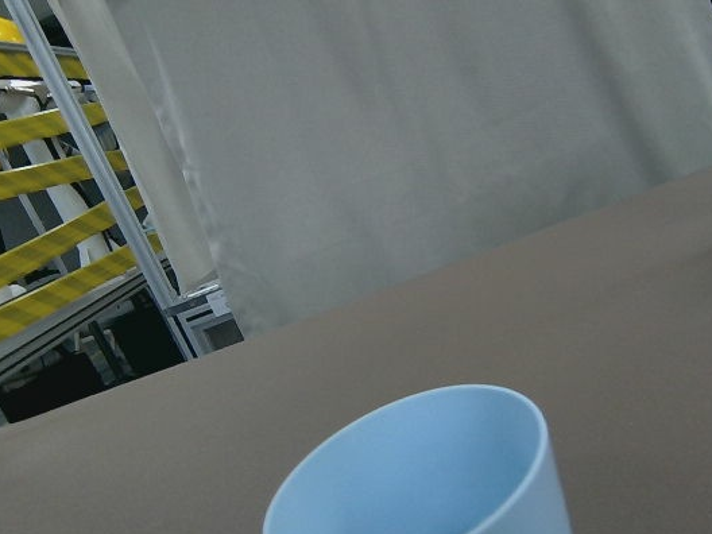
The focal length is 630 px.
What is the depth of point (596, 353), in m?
0.355
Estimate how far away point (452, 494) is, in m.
0.198
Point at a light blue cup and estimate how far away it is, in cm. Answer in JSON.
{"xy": [437, 488], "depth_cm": 19.8}
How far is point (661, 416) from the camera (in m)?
0.278
